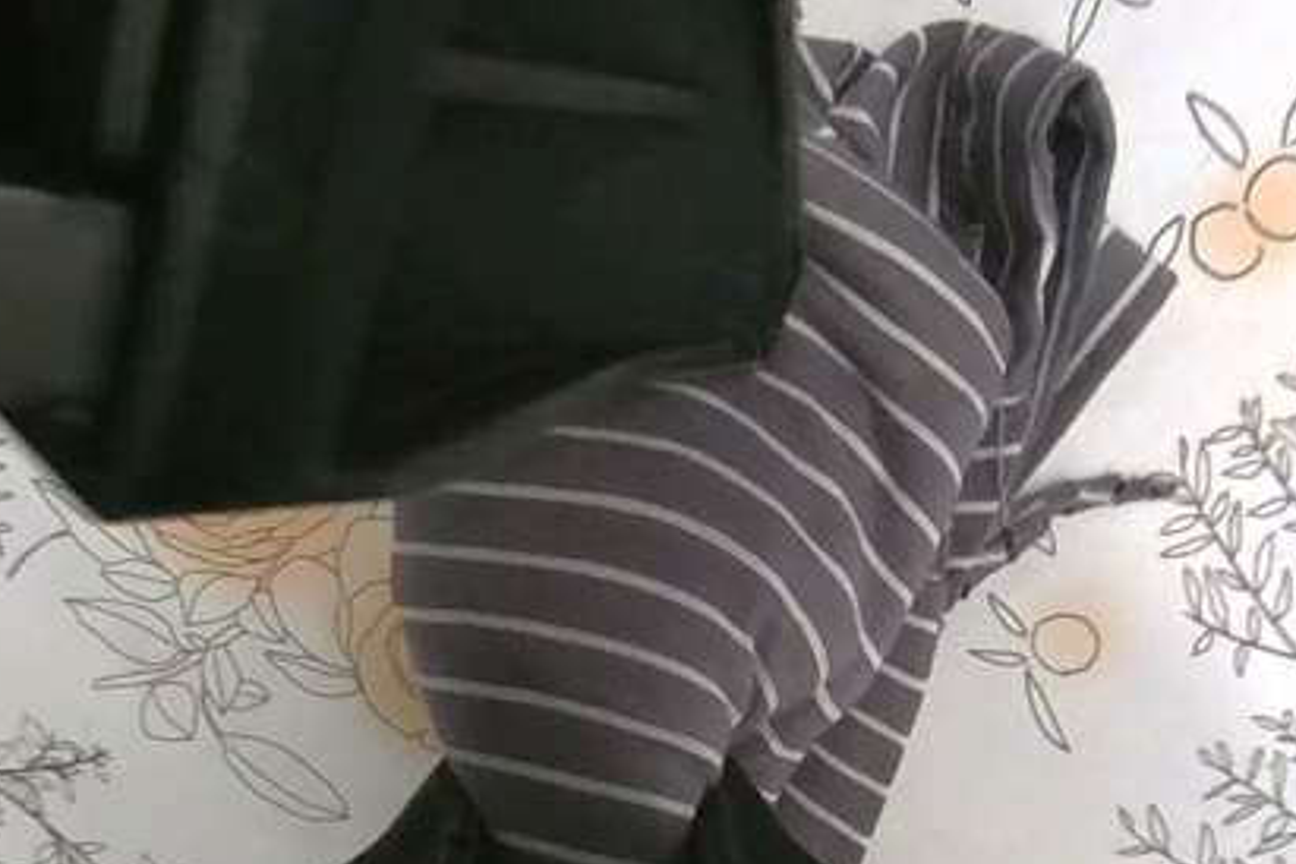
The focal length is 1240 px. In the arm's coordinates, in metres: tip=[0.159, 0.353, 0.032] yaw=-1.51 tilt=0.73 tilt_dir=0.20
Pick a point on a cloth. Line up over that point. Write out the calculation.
Cloth: pixel (714, 572)
Going straight down, the gripper lands at: (595, 775)
Offset right in the picture ≈ 0.016 m
Offset up in the picture ≈ 0.028 m
Picture right, in the arm's axes = (cos(yaw), sin(yaw)) = (cos(-1.51), sin(-1.51)) = (0.061, -0.998)
Picture up, in the arm's axes = (-sin(yaw), cos(yaw)) = (0.998, 0.061)
Move = offset right × picture right + offset up × picture up = 0.016 × (0.061, -0.998) + 0.028 × (0.998, 0.061) = (0.029, -0.014) m
Goal = tip + move = (0.159, 0.353) + (0.029, -0.014) = (0.188, 0.339) m
Length of the move = √(0.029² + (-0.014)²) = 0.032 m
Lined up before the move (within 0.02 m)? 0.032 ≥ 0.02, so no
